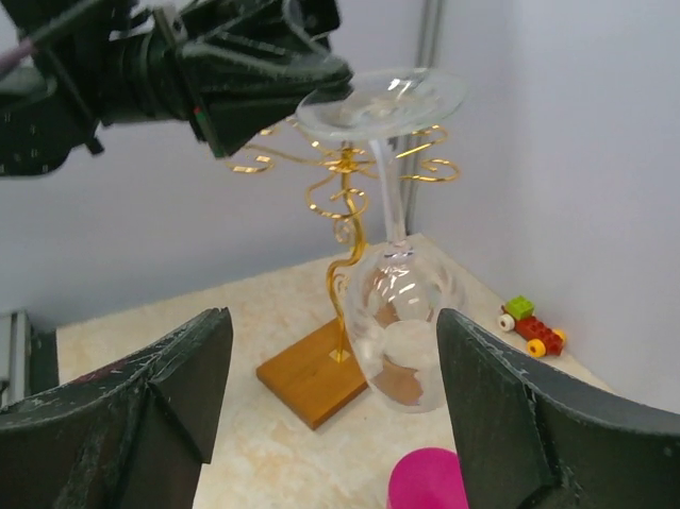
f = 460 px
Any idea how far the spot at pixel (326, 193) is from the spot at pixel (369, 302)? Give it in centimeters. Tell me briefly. Going straight from the spot at pixel (326, 193) to the spot at pixel (369, 302) covers 69.4 centimeters.
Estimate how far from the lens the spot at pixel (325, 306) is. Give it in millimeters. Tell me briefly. The range from the camera to the spot at pixel (325, 306) is 785 millimeters.
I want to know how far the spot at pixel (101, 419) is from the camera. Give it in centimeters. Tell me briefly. The range from the camera to the spot at pixel (101, 419) is 7.0 centimeters.
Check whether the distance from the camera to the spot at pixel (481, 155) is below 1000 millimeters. Yep.
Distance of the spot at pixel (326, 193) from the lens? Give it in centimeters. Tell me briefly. The z-distance from the camera to the spot at pixel (326, 193) is 90.4 centimeters.
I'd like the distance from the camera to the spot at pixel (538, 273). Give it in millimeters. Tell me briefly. From the lens, the spot at pixel (538, 273) is about 745 millimeters away.
